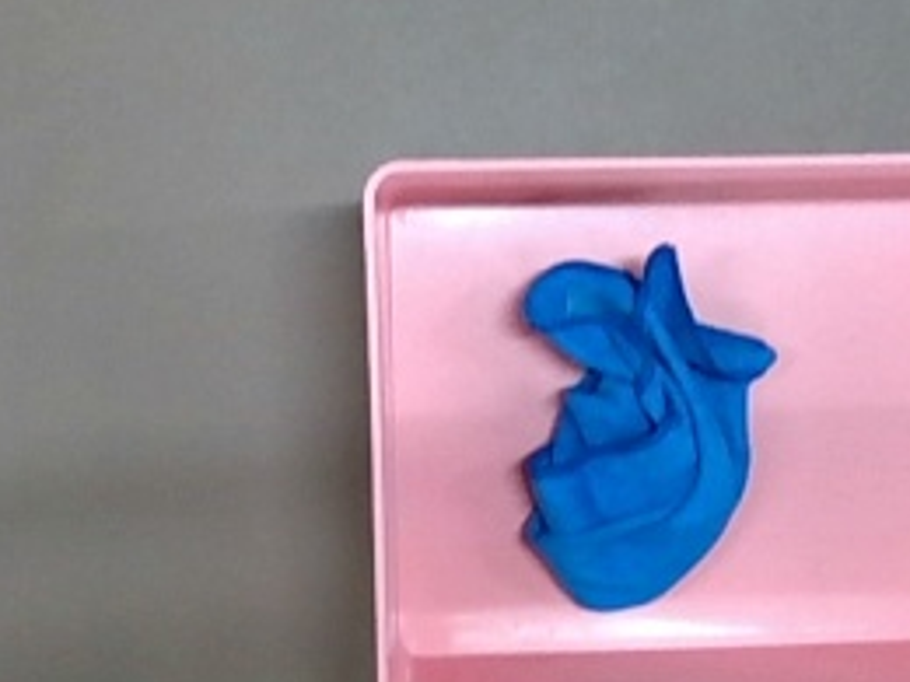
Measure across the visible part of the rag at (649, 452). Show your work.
Physical span ≈ 16.1 cm
Opposite edges: (649, 253), (649, 603)
Span in the image = 603 - 253 = 350 px
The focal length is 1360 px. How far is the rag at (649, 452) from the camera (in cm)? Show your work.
Depth = focal length · physical span / span in the image = 1360 · 16.1 / 350 = 62.6 cm
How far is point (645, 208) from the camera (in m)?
0.63
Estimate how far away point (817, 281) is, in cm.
63.4
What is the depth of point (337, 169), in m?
0.62
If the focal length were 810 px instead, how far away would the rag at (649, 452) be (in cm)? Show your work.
Depth = focal length · physical span / span in the image = 810 · 16.1 / 350 = 37.3 cm
